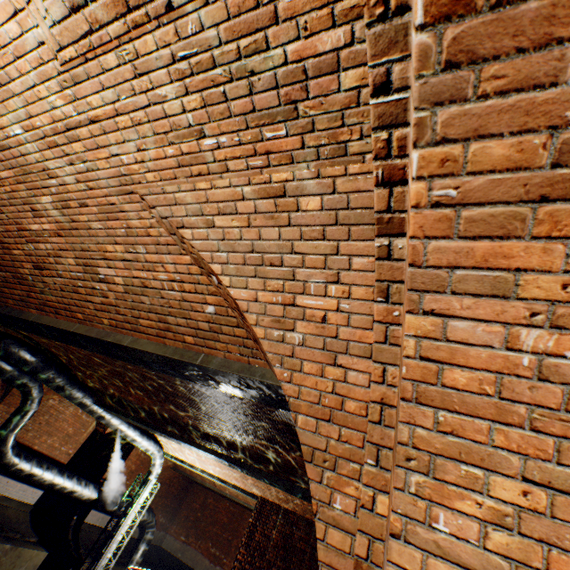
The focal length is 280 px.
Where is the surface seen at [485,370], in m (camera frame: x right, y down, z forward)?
(0.62, 0.26, 0.88)

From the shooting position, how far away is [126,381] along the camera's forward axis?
753 centimetres

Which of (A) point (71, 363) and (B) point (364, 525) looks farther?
(A) point (71, 363)

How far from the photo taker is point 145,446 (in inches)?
469

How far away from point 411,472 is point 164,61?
2.24m

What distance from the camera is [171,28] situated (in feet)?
4.67

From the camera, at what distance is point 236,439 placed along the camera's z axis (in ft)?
21.7

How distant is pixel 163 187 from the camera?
2164 mm

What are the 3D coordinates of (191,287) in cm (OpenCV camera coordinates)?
(-90, 2, 277)

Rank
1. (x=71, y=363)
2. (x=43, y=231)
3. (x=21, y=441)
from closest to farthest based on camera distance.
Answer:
(x=43, y=231) → (x=71, y=363) → (x=21, y=441)

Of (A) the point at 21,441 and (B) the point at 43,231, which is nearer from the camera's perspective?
(B) the point at 43,231

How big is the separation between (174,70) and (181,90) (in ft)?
0.30

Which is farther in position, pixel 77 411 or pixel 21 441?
pixel 77 411

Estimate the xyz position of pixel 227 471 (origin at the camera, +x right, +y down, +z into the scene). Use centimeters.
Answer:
(-221, 718, 1097)

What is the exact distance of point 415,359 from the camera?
97cm

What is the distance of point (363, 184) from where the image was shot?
1.54 m

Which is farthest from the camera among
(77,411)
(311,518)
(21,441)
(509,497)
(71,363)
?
(77,411)

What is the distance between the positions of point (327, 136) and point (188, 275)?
1795 mm

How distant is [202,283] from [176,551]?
23956mm

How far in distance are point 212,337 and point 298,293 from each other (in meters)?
1.45

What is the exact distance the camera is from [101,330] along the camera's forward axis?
161 inches

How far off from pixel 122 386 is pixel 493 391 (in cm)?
918

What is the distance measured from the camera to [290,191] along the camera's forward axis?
5.72 feet
